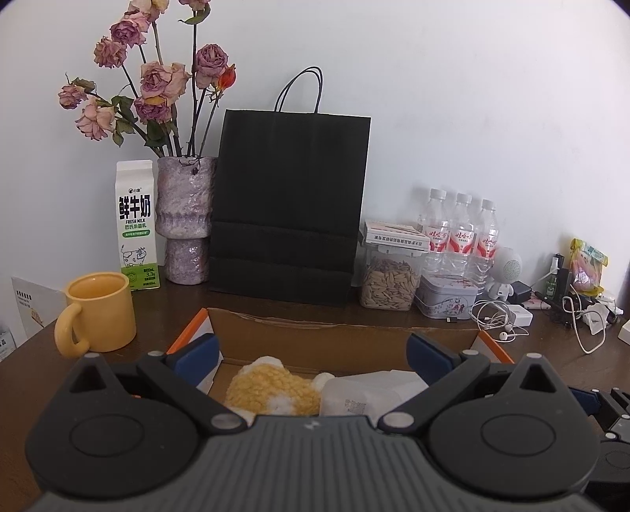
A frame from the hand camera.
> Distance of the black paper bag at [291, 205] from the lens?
480 mm
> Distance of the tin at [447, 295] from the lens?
487 mm
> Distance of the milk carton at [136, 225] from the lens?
444 mm
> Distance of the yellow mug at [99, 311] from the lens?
277 mm
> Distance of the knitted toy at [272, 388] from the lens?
191 mm
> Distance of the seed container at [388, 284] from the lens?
500 mm
